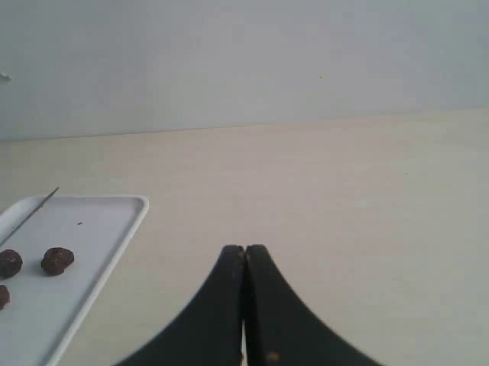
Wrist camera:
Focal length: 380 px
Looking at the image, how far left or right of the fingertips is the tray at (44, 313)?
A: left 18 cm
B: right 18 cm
A
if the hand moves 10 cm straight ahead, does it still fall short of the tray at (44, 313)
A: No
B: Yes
B
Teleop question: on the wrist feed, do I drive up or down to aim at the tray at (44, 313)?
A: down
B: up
A
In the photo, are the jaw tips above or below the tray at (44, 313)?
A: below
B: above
B
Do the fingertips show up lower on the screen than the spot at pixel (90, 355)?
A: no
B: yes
A
